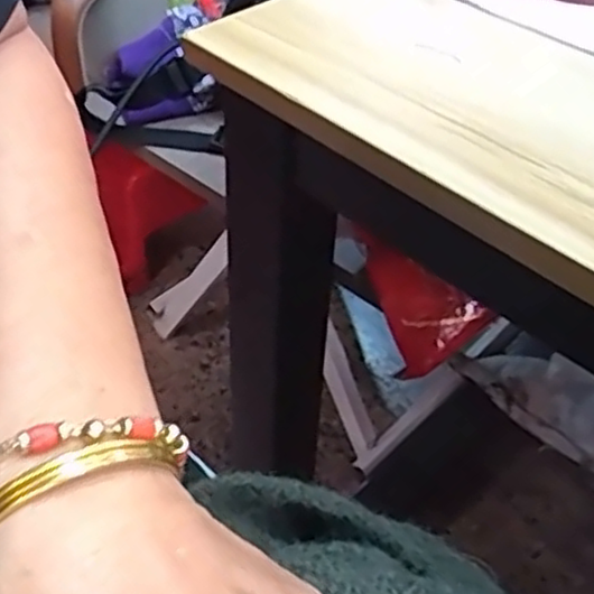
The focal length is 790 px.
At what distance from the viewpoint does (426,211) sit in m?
0.34

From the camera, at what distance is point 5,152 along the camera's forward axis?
0.26m

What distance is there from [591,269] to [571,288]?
0.01 metres

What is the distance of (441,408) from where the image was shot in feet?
3.63

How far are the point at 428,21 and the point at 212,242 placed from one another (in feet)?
0.82

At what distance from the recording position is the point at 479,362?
1.04 m

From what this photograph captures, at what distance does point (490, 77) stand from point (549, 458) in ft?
2.48

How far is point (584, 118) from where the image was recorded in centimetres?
36.8

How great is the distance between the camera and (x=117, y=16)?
0.64 metres

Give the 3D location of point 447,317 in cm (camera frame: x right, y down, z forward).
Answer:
(8.8, 1.1, 46.7)

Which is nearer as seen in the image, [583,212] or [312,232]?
[583,212]

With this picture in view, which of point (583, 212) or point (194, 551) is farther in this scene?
point (583, 212)

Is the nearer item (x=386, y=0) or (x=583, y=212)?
(x=583, y=212)

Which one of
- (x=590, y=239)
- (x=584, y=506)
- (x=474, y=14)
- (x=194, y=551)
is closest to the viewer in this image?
(x=194, y=551)

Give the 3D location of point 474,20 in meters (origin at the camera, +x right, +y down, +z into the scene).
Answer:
(0.099, -0.154, 0.431)

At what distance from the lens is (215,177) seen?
0.61m

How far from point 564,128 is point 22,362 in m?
0.26

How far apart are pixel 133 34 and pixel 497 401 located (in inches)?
25.67

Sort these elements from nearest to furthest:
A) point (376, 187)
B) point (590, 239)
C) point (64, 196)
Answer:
point (64, 196), point (590, 239), point (376, 187)

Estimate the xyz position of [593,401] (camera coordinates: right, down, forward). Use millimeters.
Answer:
(369, 128, 1013)

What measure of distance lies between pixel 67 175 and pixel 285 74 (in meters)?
0.14

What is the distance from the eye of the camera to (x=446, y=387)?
109.3 cm

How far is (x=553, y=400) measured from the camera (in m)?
1.01
